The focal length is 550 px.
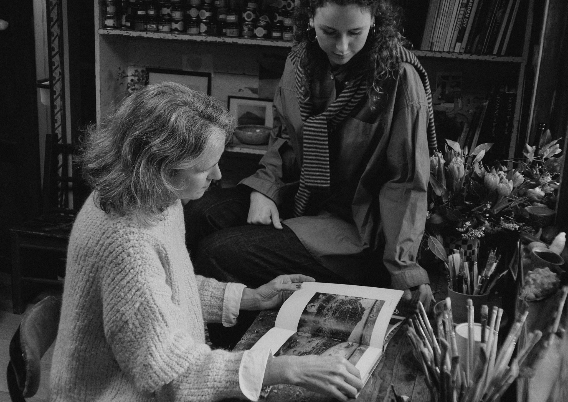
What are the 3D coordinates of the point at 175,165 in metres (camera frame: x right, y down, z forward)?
(-0.21, -0.07, 1.06)

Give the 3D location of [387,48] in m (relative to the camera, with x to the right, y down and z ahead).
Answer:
(0.28, -0.41, 1.50)

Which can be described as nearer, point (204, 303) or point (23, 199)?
point (204, 303)

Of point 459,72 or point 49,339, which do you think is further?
point 459,72

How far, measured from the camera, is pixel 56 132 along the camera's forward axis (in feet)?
9.32

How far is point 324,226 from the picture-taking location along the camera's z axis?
1619 mm

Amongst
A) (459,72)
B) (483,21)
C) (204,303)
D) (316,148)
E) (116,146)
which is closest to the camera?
(116,146)

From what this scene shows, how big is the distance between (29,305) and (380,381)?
87.2 inches

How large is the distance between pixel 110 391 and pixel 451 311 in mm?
650

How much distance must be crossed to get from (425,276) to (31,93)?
228cm

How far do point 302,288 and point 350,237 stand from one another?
0.38 metres

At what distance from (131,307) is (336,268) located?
0.75m

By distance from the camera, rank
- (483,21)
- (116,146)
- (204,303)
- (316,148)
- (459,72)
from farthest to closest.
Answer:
(459,72)
(483,21)
(316,148)
(204,303)
(116,146)

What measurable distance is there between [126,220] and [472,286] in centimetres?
78

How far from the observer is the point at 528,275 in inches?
42.1

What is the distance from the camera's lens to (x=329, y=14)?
55.9 inches

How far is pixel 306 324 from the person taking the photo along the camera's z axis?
1.14 meters

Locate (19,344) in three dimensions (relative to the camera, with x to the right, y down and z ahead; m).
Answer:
(-0.47, 0.26, 0.99)

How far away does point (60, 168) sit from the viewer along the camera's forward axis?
2.87 meters

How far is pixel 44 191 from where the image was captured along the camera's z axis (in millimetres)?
2736

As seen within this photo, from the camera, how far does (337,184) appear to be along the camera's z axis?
1691 mm

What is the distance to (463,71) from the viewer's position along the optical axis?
2.57m

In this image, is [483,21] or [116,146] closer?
[116,146]
